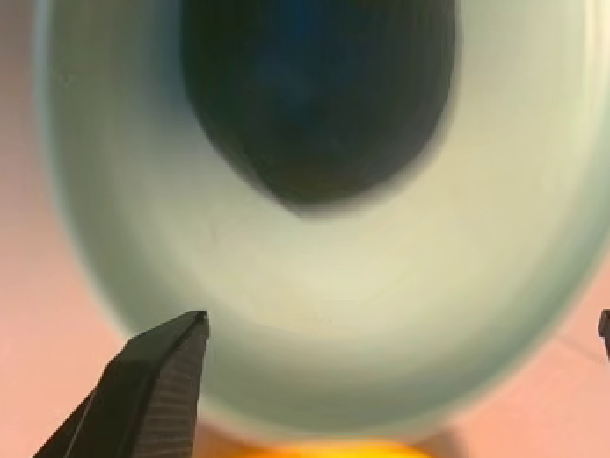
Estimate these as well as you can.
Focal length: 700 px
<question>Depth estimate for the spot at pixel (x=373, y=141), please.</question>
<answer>7.3 in</answer>
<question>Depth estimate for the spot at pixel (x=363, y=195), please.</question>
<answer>7.4 in</answer>
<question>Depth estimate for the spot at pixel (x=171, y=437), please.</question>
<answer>4.0 in</answer>
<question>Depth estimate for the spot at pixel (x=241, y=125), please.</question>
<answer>6.6 in</answer>
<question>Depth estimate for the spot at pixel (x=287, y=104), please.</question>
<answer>6.8 in</answer>
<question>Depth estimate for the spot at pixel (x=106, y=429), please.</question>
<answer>3.5 in</answer>
